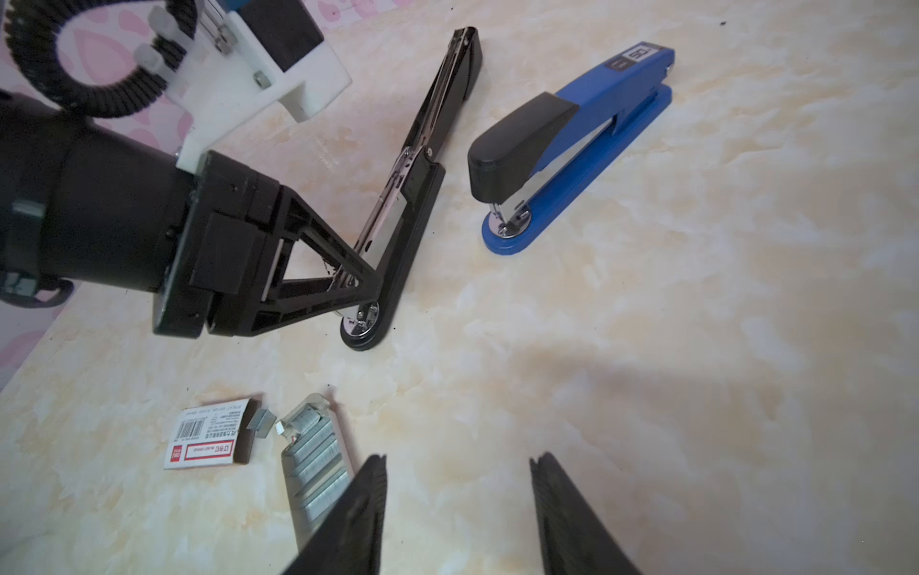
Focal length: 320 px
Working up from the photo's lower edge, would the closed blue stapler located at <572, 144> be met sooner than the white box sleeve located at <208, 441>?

No

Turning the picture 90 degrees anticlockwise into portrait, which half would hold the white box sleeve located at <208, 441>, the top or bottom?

Bottom

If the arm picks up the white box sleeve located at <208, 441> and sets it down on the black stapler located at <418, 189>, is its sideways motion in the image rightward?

Yes

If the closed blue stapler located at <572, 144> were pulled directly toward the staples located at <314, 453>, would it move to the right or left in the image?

Left

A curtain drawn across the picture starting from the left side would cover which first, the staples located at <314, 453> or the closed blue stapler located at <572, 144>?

The staples

